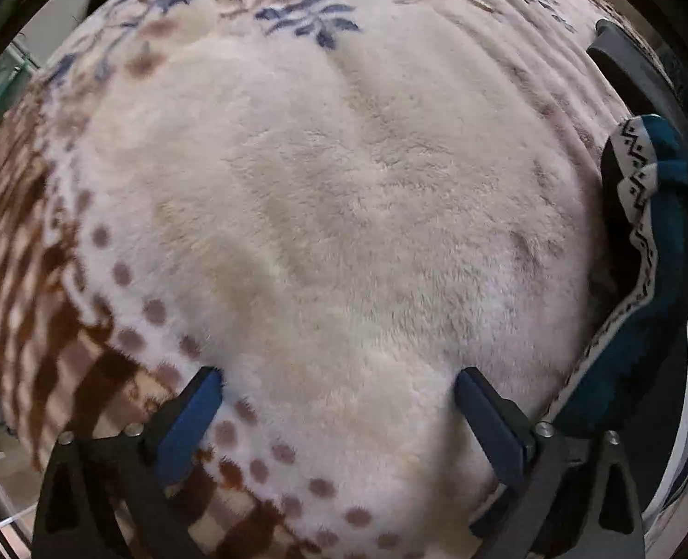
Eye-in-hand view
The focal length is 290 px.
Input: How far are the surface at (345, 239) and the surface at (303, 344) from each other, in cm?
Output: approx 4.1cm
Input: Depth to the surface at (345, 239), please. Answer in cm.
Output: Somewhere near 10.1cm.
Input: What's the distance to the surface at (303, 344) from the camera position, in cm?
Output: It's 10.1cm away.
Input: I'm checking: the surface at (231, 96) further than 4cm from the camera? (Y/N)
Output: Y
